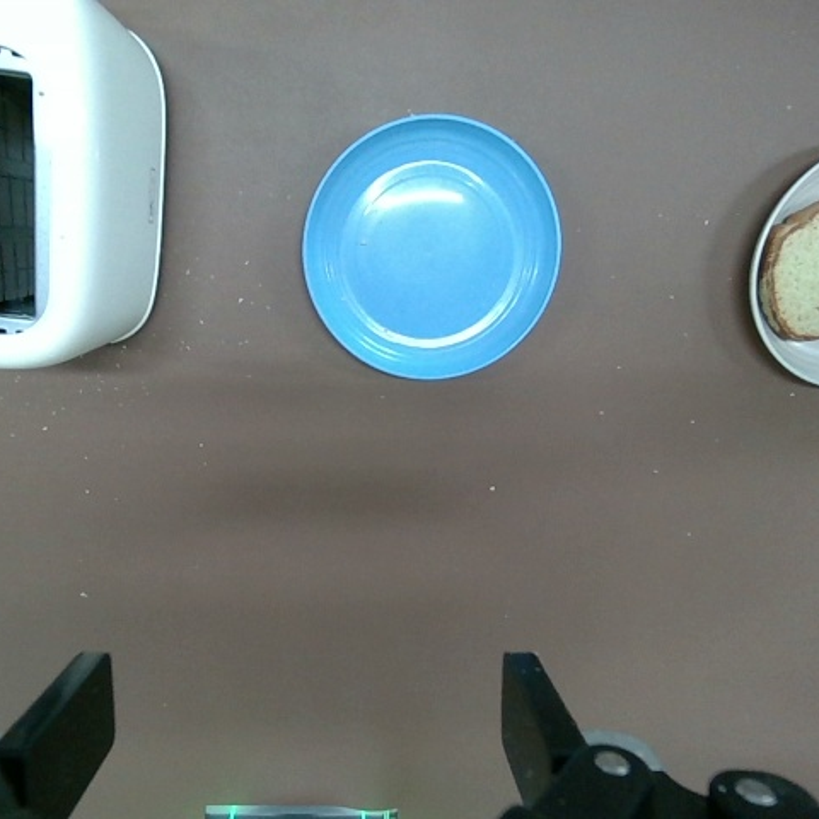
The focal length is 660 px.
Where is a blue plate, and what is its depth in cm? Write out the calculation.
Pixel: (432, 251)
Endpoints: (338, 340), (524, 154)
Size in the image = sqrt((524 - 338)**2 + (340 - 154)**2) = 263 px
Real size ~ 19.6 cm
Distance = focal length * real size / size in the image = 660 * 19.6 / 263 = 49.2 cm
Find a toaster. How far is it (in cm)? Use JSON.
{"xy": [52, 89], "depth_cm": 34.4}
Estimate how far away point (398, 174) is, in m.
0.504
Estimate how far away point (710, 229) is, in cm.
53.2
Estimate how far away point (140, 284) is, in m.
0.469
